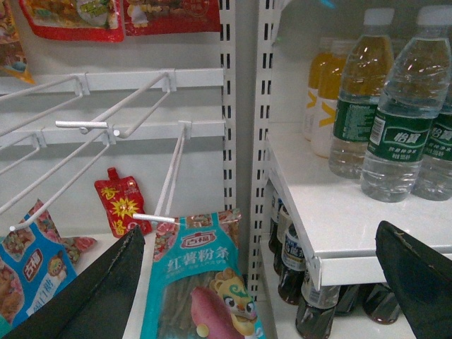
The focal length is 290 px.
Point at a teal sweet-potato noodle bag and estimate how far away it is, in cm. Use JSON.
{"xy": [201, 283], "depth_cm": 49.7}
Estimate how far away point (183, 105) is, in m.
0.551
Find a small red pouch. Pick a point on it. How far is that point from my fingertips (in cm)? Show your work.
Where the fingertips would meet: pixel (257, 240), depth ≈ 10.0 cm
Small red pouch: pixel (121, 201), depth ≈ 63.5 cm
Ahead = object depth - fingertip depth = 63.5 - 10.0 = 53.5 cm
Right of the fingertips ≈ -25.6 cm
Down from the fingertips ≈ 3.4 cm
Straight-line distance = √(ahead² + right² + down²) = √(53.5² + (-25.6)² + 3.4²) = 59.4 cm
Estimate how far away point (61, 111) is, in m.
0.526
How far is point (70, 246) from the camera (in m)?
0.588
